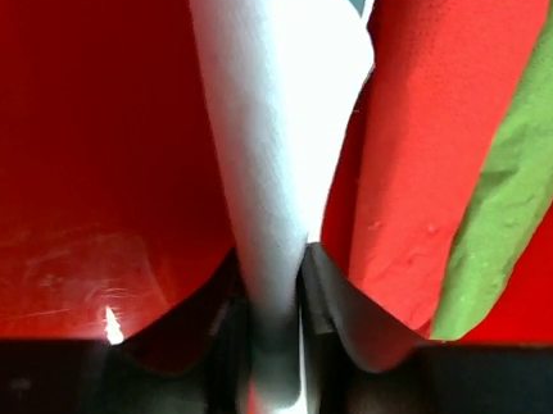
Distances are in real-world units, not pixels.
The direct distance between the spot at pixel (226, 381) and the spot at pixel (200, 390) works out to 22 millimetres.
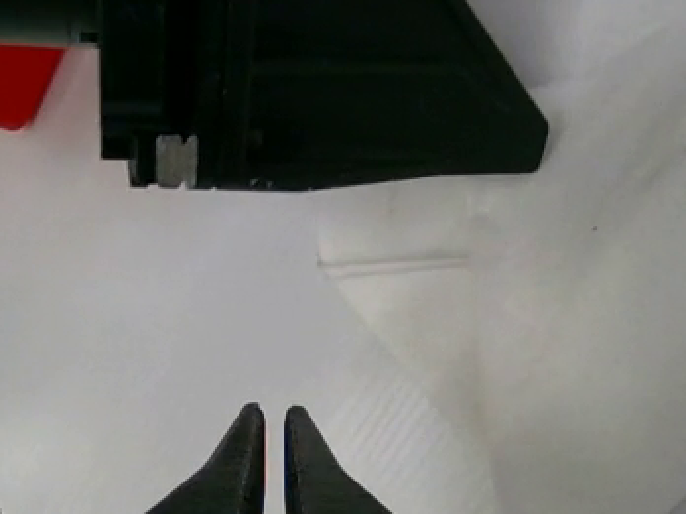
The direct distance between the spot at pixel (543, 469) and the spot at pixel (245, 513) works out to 107 millimetres.
